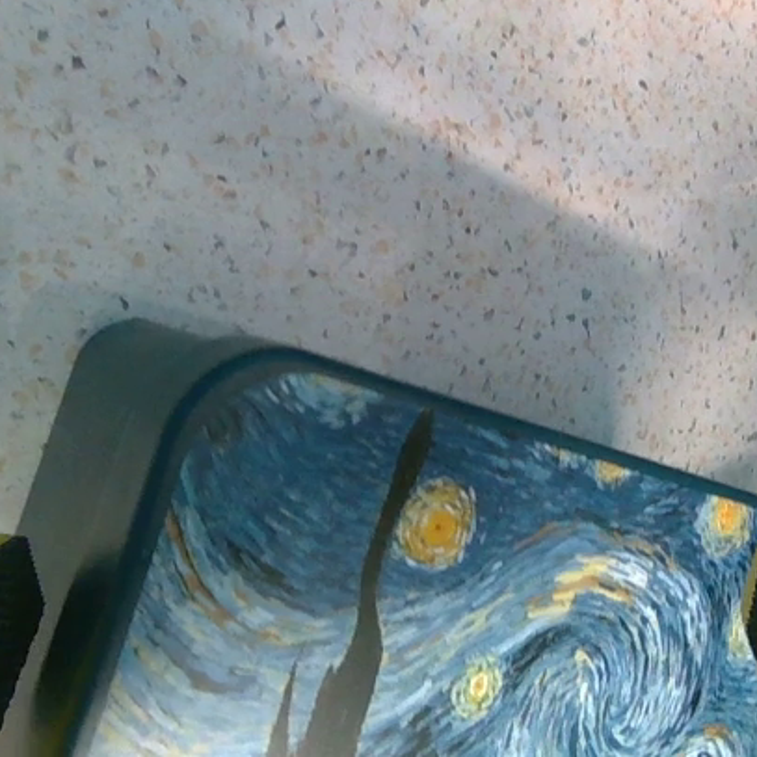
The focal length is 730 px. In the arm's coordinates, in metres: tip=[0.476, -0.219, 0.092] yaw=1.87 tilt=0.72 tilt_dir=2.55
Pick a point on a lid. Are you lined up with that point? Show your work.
Lid: pixel (488, 610)
Spot straight below the gripper: (378, 571)
Gap right in the picture ≈ 0.019 m
Gap up in the picture ≈ -0.010 m
Picture right, in the arm's axes = (cos(yaw), sin(yaw)) = (cos(1.87), sin(1.87)) = (-0.295, 0.956)
Picture up, in the arm's axes = (-sin(yaw), cos(yaw)) = (-0.956, -0.295)
Move = gap right × picture right + gap up × picture up = 0.019 × (-0.295, 0.956) + (-0.010) × (-0.956, -0.295) = (0.004, 0.021) m
Goal = tip + move = (0.476, -0.219) + (0.004, 0.021) = (0.480, -0.198) m
Distance to move = √(0.004² + 0.021²) = 0.021 m
Lined up (within 0.02 m)? 0.021 ≥ 0.02, so no
